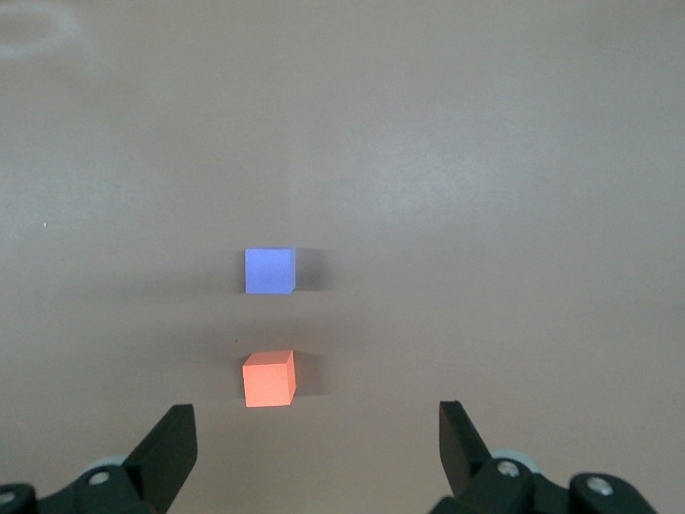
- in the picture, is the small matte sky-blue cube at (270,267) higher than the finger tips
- yes
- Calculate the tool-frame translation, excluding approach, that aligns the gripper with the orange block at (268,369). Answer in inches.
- 3.6 inches to the left and 5.5 inches down
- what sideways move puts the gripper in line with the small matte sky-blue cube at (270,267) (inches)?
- 3.3 inches to the left
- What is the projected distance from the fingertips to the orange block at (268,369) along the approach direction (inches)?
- ~15.5 inches
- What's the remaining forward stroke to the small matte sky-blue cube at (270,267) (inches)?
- ~15.4 inches
